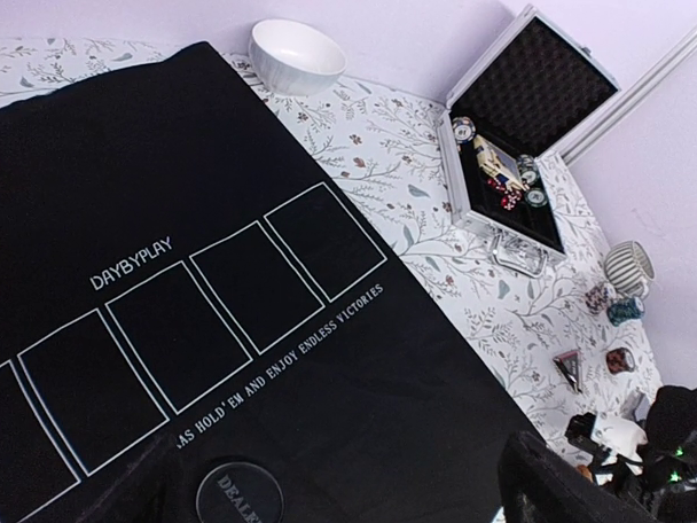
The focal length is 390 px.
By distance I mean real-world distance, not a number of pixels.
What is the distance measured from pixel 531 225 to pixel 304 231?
0.363 meters

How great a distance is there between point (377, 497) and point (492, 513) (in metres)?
0.127

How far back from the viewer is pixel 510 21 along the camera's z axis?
0.482 m

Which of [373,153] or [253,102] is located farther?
[373,153]

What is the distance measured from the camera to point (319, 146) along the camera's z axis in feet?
1.398

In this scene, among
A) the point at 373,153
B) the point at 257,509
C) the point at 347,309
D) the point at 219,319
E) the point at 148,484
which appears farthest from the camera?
the point at 373,153

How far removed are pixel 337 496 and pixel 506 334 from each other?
0.879 feet

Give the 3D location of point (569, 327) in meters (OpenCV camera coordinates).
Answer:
(0.315, 0.094, 0.491)

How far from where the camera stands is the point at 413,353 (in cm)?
33.8

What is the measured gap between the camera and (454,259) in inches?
17.21

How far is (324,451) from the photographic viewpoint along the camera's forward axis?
266mm

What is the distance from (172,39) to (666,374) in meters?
1.054

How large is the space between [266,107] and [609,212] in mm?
787

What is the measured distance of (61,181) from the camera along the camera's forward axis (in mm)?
262

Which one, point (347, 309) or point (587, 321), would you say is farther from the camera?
point (587, 321)

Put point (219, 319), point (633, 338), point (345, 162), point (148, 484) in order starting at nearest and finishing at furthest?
point (148, 484)
point (219, 319)
point (345, 162)
point (633, 338)

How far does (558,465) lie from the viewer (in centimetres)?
7.1

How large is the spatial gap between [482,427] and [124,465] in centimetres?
30.3

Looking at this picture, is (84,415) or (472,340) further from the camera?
(472,340)

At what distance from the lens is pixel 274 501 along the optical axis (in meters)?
0.230

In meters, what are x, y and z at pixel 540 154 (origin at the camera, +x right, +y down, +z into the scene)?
(0.339, -0.188, 0.615)

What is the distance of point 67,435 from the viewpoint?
0.618 feet

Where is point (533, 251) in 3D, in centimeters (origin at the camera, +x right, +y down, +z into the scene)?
(25.6, -1.4, 50.0)
